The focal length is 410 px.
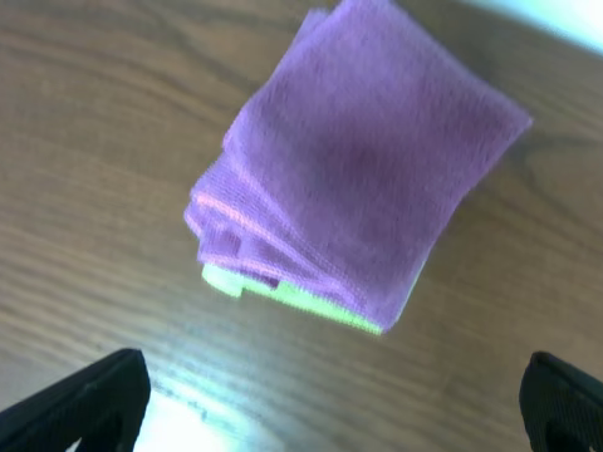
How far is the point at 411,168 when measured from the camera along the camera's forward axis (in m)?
0.222

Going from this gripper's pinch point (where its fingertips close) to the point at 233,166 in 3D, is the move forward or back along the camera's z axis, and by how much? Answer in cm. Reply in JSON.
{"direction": "forward", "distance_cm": 12.5}

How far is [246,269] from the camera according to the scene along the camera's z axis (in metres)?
0.240

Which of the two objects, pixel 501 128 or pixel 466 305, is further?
pixel 466 305

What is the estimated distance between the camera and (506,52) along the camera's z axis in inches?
12.10

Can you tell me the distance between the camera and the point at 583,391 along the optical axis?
0.228ft

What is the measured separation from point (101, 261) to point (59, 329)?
0.171 ft

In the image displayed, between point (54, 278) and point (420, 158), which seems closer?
point (420, 158)

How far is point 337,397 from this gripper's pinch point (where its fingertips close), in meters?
0.205

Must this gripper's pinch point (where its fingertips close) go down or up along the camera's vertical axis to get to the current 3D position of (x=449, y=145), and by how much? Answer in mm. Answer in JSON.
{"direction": "up", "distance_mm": 79}

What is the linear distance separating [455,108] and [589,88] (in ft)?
0.555

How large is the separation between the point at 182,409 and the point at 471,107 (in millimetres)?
266

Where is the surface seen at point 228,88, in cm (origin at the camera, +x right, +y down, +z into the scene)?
(-5.3, -10.0, 30.1)

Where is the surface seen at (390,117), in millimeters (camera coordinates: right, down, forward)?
(49, -60, 224)

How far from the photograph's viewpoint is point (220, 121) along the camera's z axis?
29.9 cm

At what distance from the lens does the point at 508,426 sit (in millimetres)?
279

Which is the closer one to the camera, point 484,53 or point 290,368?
point 290,368

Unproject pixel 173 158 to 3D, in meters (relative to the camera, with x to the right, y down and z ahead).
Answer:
(-0.090, -0.048, 0.296)

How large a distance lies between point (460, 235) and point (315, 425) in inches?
6.64

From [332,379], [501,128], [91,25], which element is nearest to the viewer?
[501,128]

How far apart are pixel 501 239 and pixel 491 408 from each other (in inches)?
4.80

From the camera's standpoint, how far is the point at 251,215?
8.68 inches

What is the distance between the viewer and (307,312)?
0.940ft

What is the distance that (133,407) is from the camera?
0.093 m

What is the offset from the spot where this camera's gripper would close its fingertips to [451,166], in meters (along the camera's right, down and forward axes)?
(0.077, -0.067, 0.126)

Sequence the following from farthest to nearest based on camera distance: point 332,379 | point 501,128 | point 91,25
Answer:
1. point 91,25
2. point 332,379
3. point 501,128

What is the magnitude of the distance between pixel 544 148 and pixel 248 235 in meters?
0.236
